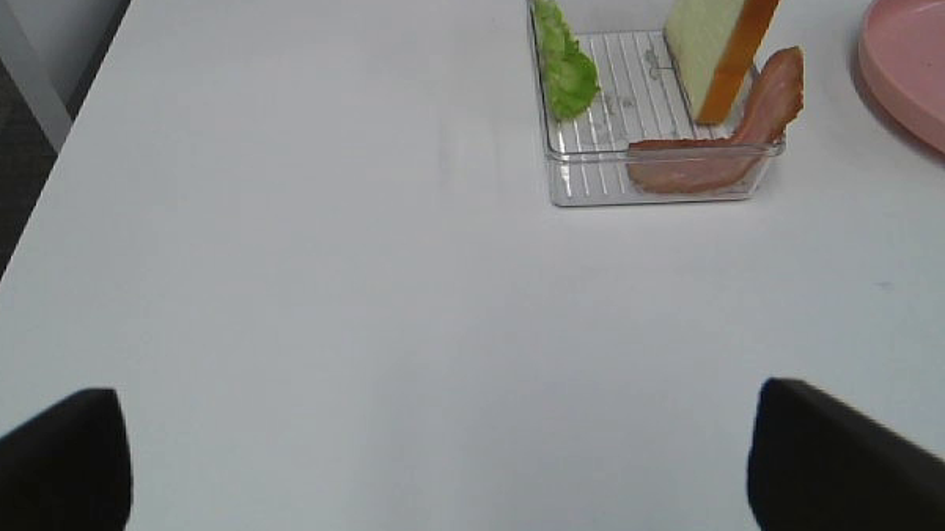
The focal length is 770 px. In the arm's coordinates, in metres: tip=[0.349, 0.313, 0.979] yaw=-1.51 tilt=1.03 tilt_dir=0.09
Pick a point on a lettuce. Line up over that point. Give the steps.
Lettuce: pixel (566, 57)
Spot straight below the gripper: below the image
Gap right in the image ~ 0.080 m
Gap up in the image ~ 0.361 m
Image right, in the arm's axes = (cos(yaw), sin(yaw)) = (cos(-1.51), sin(-1.51)) = (0.061, -0.998)
Image up, in the arm's axes = (-sin(yaw), cos(yaw)) = (0.998, 0.061)
Move = gap right * image right + gap up * image up = 0.080 * (0.061, -0.998) + 0.361 * (0.998, 0.061) = (0.365, -0.058) m
New position = tip + move = (0.349, 0.313) + (0.365, -0.058) = (0.714, 0.255) m
Length of the move = sqrt(0.365**2 + (-0.058)**2) = 0.370 m
Lined up to begin with (within 0.02 m)? 0.370 >= 0.02, so no
